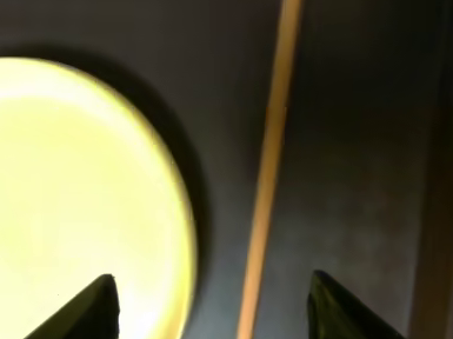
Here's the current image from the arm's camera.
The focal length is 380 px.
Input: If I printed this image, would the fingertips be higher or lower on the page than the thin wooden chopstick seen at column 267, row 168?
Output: lower
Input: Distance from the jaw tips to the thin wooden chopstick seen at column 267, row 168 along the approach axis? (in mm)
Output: 83
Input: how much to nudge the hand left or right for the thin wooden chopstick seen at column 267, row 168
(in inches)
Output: right 1.1
